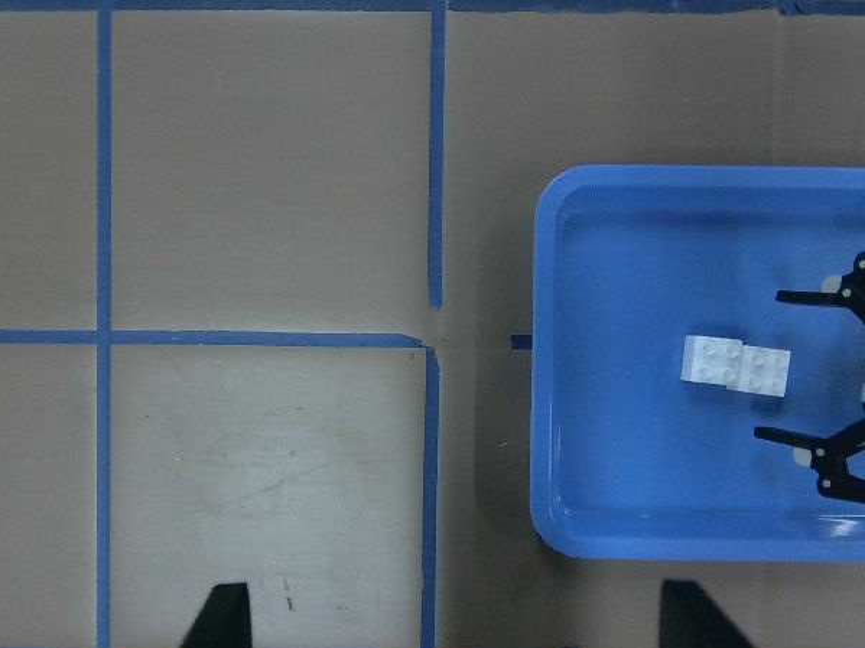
forward gap from the fingertips along the tool axis to the tray at [651, 468] (inches):
13
sideways alignment to the tray at [651, 468] (inches; use signs: + is right):
6
